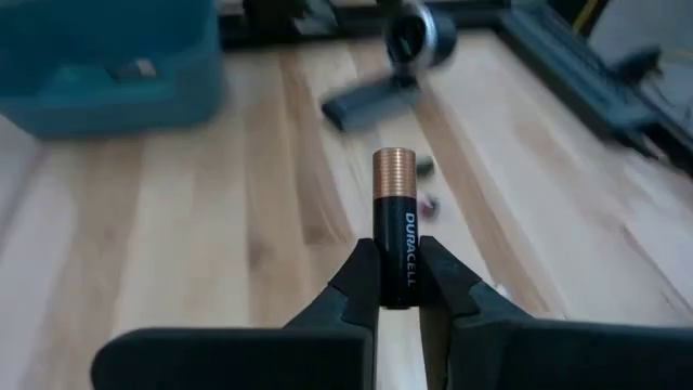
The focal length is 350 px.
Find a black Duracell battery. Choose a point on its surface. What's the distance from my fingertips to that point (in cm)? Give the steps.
Where the fingertips would meet: at (385, 256), depth ~ 10.9 cm
Black Duracell battery: at (394, 206), depth ~ 10.3 cm
Forward = object depth - fingertip depth = 10.3 - 10.9 = -0.6 cm
Right of the fingertips ~ 0.2 cm
Down from the fingertips ~ -1.6 cm
Straight-line distance = sqrt(forward**2 + right**2 + down**2) = sqrt((-0.6)**2 + 0.2**2 + (-1.6)**2) = 1.7 cm
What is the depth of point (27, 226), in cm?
27.3
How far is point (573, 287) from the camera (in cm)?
25.5
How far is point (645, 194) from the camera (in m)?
0.311
